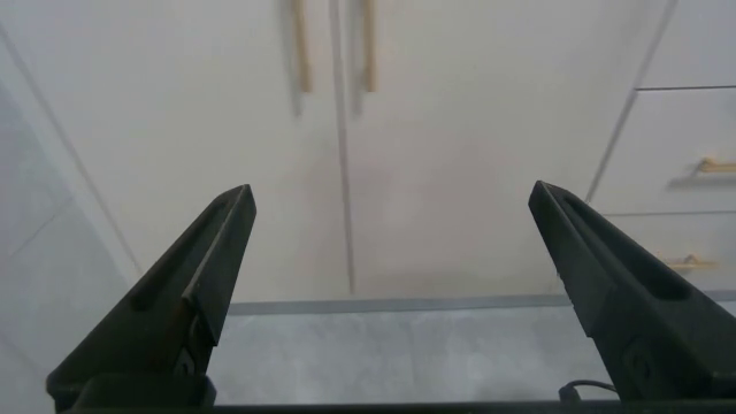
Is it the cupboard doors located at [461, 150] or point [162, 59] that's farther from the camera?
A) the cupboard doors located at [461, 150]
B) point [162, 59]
A
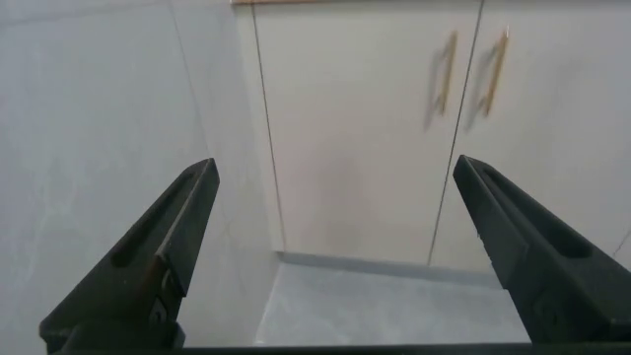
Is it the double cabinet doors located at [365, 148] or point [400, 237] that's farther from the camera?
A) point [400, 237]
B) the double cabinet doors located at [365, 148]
A
